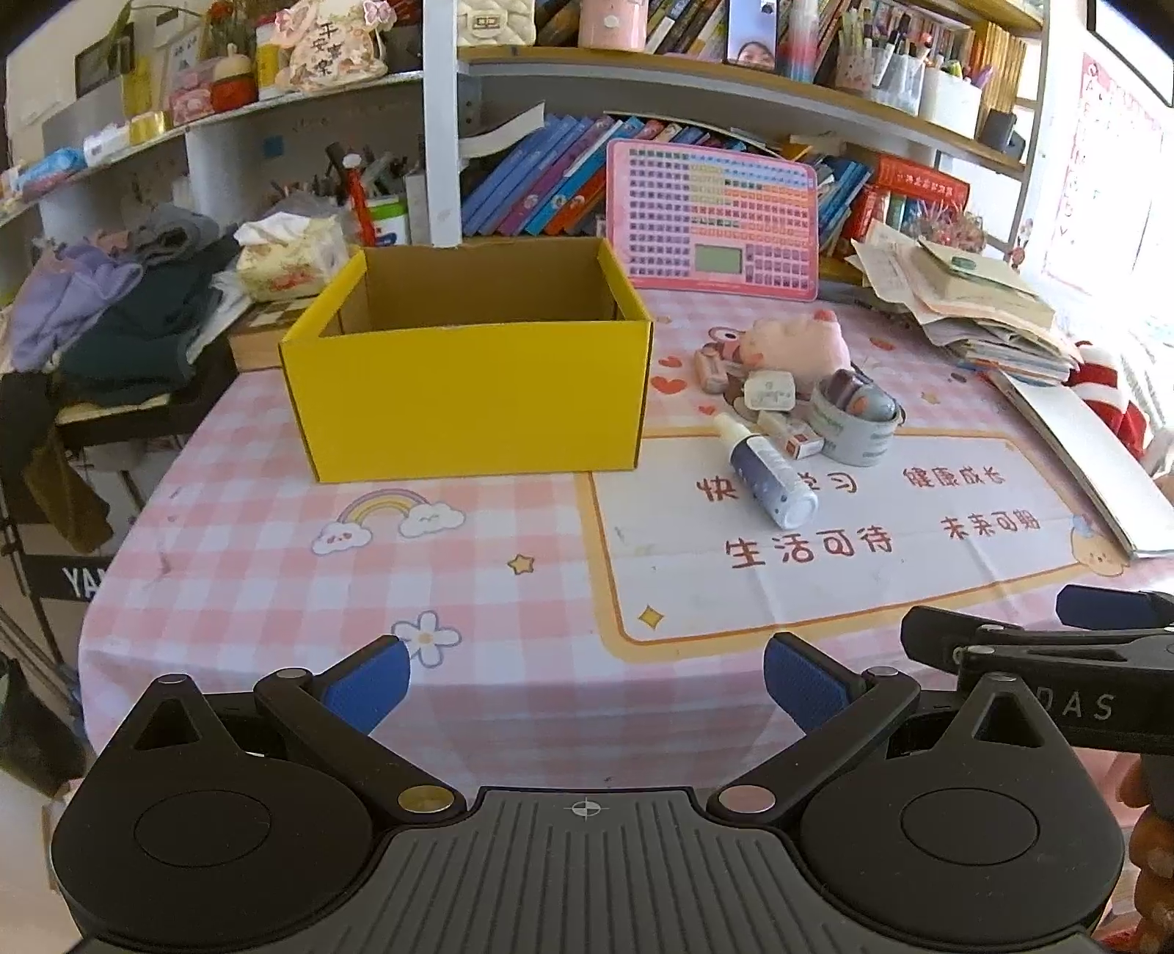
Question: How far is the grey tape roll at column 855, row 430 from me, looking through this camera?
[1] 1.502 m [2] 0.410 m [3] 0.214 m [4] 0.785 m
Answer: 2

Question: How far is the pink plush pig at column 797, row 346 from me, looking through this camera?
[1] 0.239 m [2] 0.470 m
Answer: 2

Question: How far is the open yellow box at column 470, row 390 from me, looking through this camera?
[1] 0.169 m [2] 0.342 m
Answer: 2

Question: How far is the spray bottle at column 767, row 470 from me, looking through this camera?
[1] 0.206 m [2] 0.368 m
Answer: 2

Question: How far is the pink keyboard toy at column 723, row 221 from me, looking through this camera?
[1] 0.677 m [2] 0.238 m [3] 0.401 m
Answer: 1

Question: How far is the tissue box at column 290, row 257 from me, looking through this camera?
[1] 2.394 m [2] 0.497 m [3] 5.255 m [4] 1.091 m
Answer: 2

